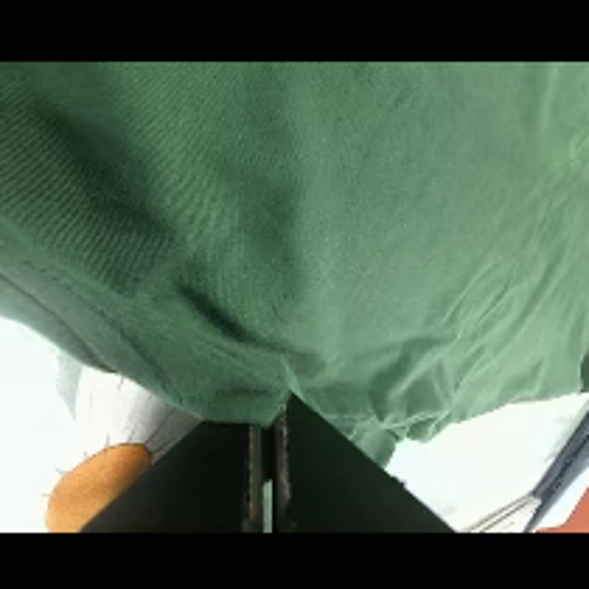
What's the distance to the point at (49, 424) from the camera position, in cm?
18.2 centimeters
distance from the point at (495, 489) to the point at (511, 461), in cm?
3.7 centimeters
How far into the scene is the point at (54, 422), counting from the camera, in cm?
18.3 centimeters
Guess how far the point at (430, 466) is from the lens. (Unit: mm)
460 millimeters
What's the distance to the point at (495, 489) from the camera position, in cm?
64.7 centimeters
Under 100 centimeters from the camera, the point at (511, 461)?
Yes
